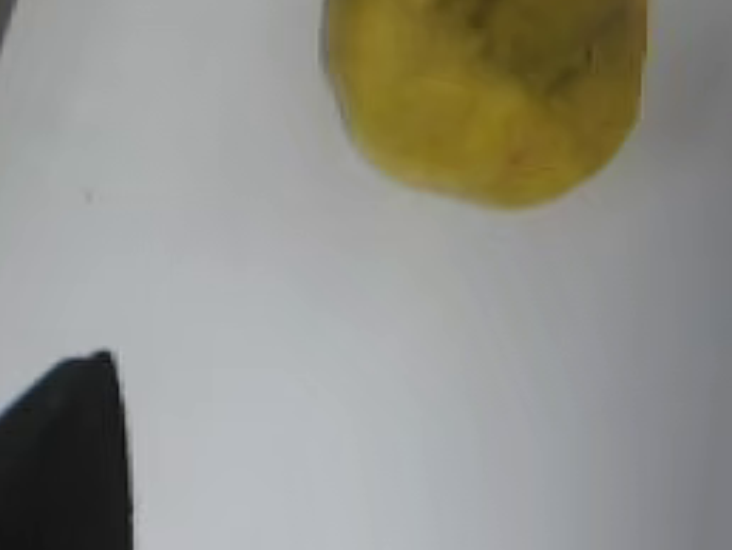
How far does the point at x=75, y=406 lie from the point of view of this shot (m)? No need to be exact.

Approx. 0.11 m.

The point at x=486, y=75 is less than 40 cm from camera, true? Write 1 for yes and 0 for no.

1

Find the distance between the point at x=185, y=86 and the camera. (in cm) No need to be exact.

Approx. 31 cm.

